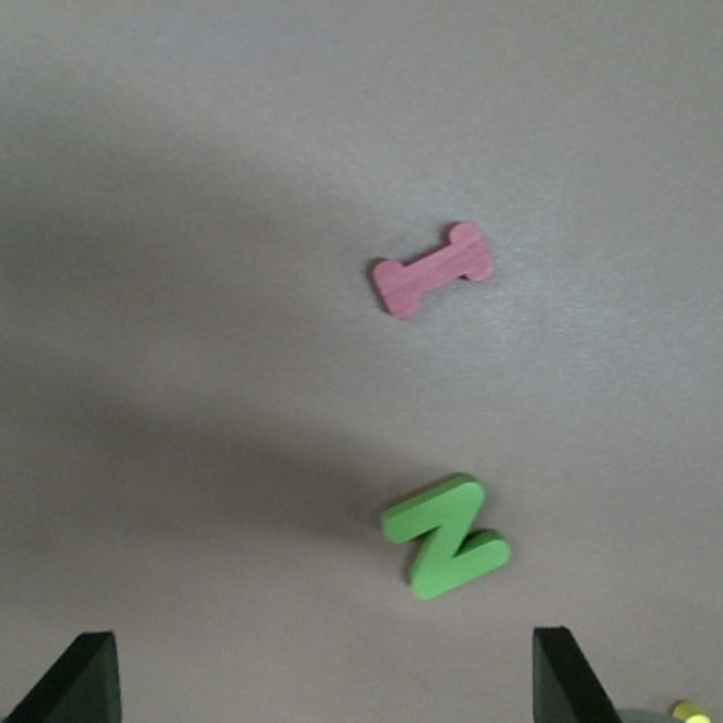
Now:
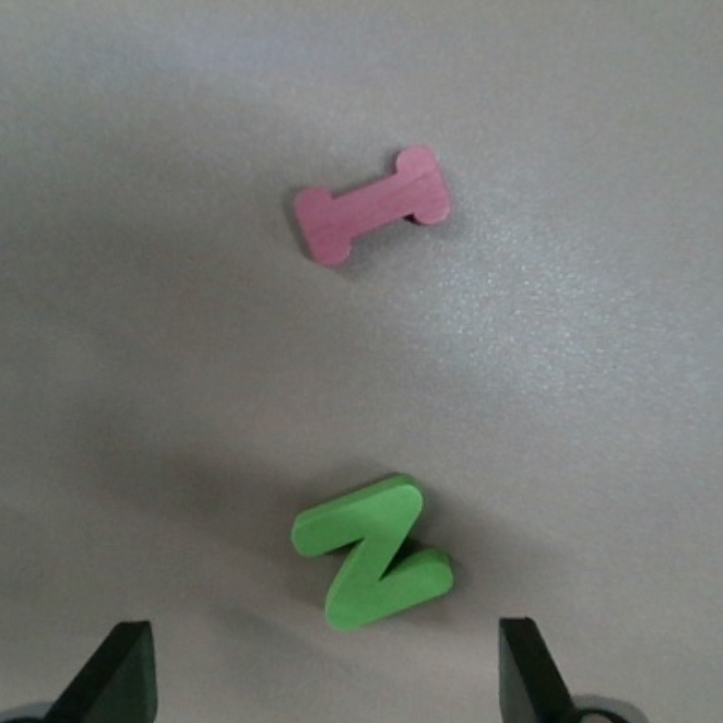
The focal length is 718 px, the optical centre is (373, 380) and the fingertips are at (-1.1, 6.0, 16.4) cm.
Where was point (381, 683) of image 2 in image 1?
[457, 638]
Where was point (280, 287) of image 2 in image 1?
[362, 335]
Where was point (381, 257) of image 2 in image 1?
[441, 307]
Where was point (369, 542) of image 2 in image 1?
[443, 529]
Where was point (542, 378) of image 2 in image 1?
[569, 391]
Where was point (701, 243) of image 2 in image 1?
[687, 277]
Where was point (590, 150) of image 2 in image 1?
[597, 213]
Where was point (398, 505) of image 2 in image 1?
[464, 499]
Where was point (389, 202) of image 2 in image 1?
[446, 266]
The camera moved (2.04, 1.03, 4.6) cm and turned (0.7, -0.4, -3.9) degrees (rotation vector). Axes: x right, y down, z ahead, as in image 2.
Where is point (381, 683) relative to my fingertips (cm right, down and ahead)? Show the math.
In image 1: (457, 638)
Lens distortion: small
With the camera's turn undone = (457, 638) rotated by (-0.7, 0.4, 3.9) degrees = (444, 653)
Disparity in x = 444 − 381 = 63 px
Pixels from centre = 444 − 373 = 71 px
Depth = (focal length × move right − pixels from centre × move ahead) / disparity = (718 × 2.04 − 71 × 4.6) / 63 = (1464.72 − 326.6) / 63 = 1138.12 / 63 = 18.1 cm
Right of the camera = (x − centre x) × depth / focal length = (381 − 373) × 18.1 / 718 = 0.2 cm
Down from the camera = (y − centre y) × depth / focal length = (683 − 380) × 18.1 / 718 = 7.6 cm
From the fingertips = (right, down, depth) − fingertips = (0.2, 7.6, 18.1) − (-1.1, 6.0, 16.4) = (1.3, 1.6, 1.7) cm
If I closed now, would that point be between the fingertips? no
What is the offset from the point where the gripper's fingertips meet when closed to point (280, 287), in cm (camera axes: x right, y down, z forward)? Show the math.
In image 1: (362, 335)
Lens distortion: small
With the camera's turn undone = (362, 335) rotated by (-0.7, 0.4, 3.9) degrees = (370, 343)
Disparity in x = 370 − 280 = 90 px
Pixels from centre = 370 − 373 = -3 px
Depth = (focal length × move right − pixels from centre × move ahead) / disparity = (718 × 2.04 − (-3) × 4.6) / 90 = (1464.72 − (-13.8)) / 90 = 1478.52 / 90 = 16.4 cm
Right of the camera = (x − centre x) × depth / focal length = (280 − 373) × 16.4 / 718 = -2.1 cm
Down from the camera = (y − centre y) × depth / focal length = (287 − 380) × 16.4 / 718 = -2.1 cm
From the fingertips = (right, down, depth) − fingertips = (-2.1, -2.1, 16.4) − (-1.1, 6.0, 16.4) = (-1.0, -8.1, 0.0) cm
If I closed now, would that point be between the fingertips? no
